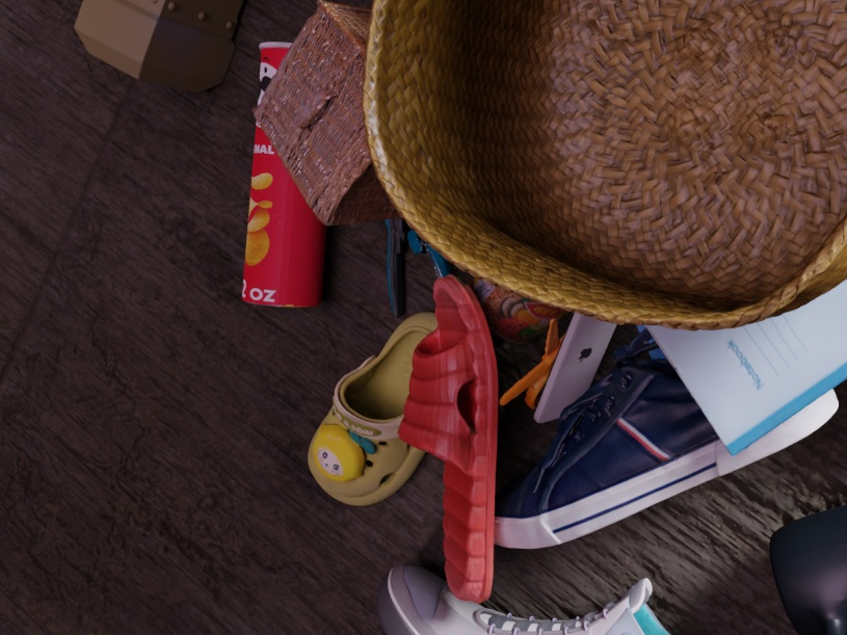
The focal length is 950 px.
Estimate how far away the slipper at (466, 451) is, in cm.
72.0
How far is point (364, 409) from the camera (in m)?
0.754
